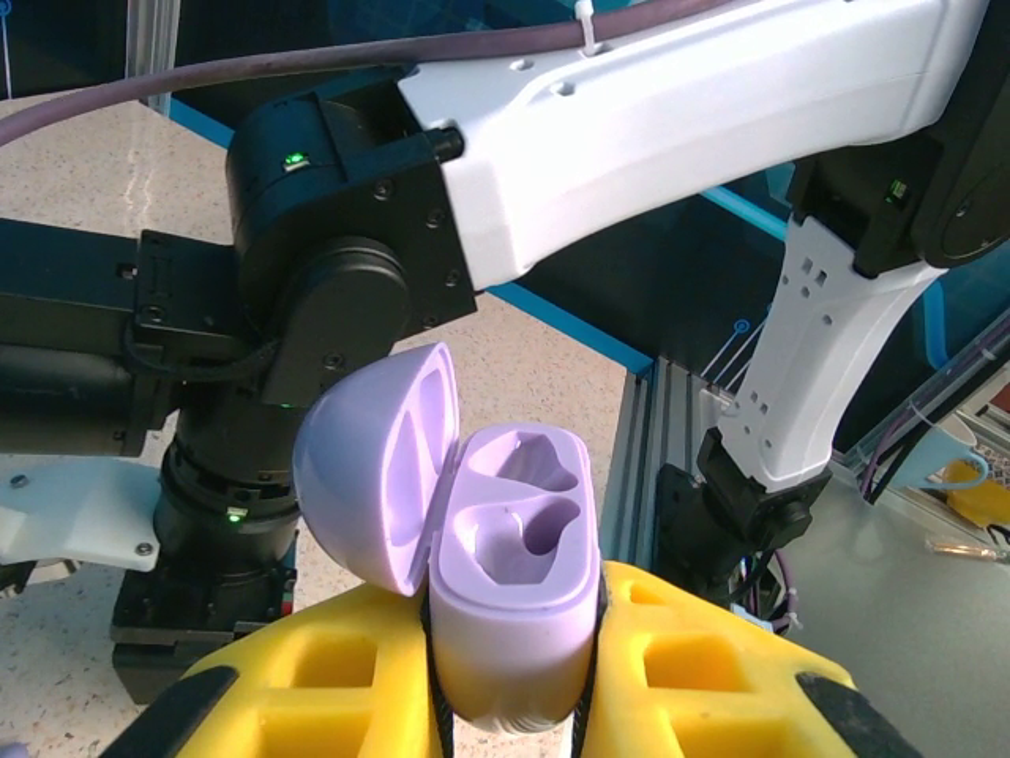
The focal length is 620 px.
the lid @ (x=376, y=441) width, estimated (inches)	0.8
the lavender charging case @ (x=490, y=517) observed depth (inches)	3.1
